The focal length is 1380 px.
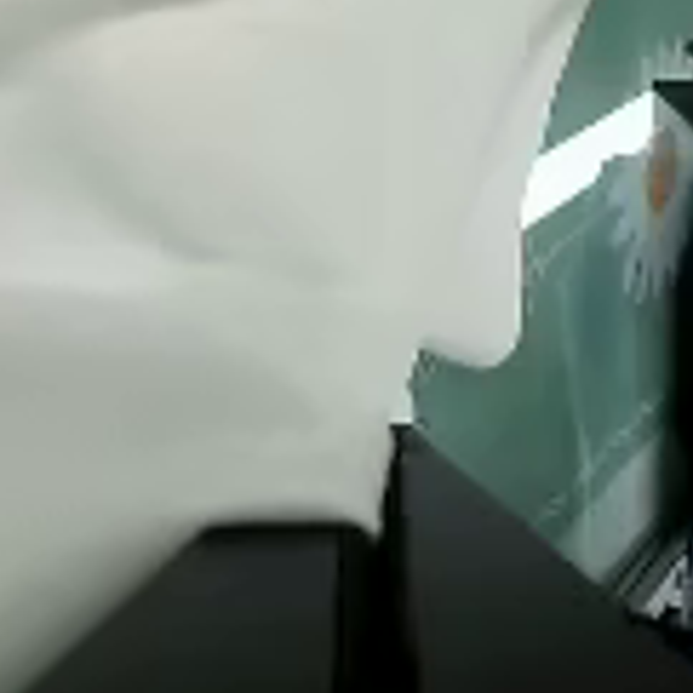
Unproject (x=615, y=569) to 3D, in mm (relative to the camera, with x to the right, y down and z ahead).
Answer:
(130, 108, 669)

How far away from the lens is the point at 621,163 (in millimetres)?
584

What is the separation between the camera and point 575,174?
1.795ft

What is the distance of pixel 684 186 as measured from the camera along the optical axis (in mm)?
650

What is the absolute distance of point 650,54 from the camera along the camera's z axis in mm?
585

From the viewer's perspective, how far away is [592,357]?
1.965 ft

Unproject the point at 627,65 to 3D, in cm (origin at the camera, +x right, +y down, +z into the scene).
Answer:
(11.8, -11.8, 56.8)

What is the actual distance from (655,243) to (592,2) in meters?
0.145

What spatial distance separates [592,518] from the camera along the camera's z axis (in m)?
0.634

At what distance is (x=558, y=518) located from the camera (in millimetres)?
600

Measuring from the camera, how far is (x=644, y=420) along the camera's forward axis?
666 mm

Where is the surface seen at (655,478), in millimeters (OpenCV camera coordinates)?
(156, 67, 695)

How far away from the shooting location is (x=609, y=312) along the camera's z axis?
23.82 inches
